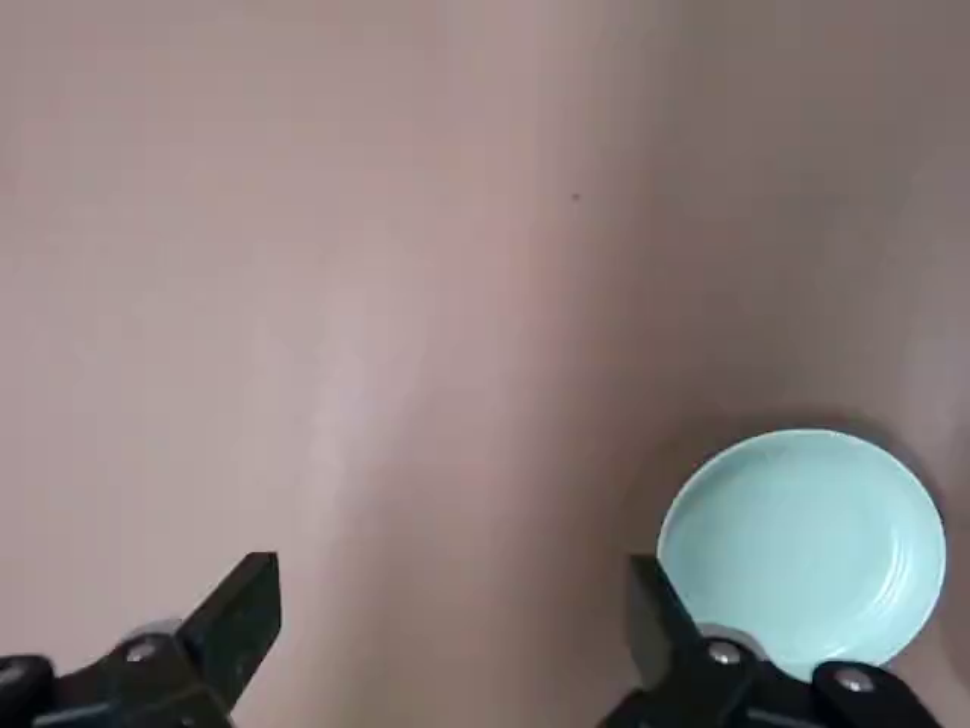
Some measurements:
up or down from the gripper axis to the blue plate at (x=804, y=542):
down
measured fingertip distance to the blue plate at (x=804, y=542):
38.6 cm
